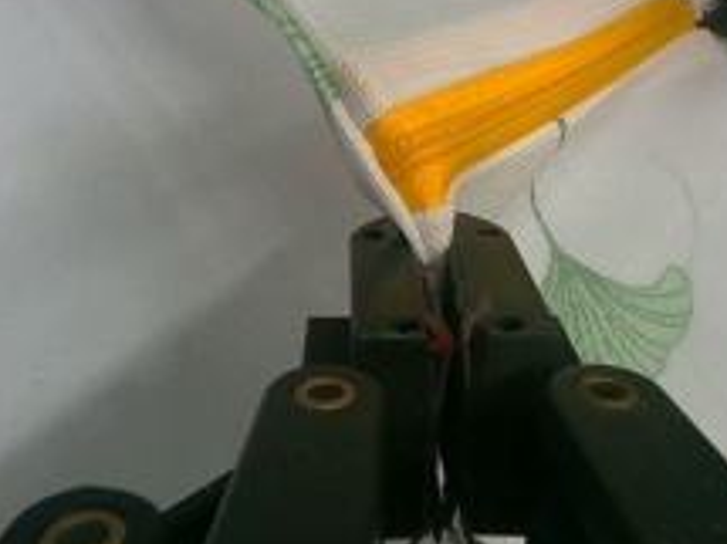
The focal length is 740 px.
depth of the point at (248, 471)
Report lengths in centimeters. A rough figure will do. 6cm
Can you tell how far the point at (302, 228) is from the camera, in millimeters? 144mm
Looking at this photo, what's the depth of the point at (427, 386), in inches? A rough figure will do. 3in
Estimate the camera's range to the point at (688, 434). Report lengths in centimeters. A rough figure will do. 7cm
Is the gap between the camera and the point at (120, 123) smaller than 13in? Yes
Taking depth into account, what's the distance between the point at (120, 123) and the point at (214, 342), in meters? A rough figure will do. 0.05m
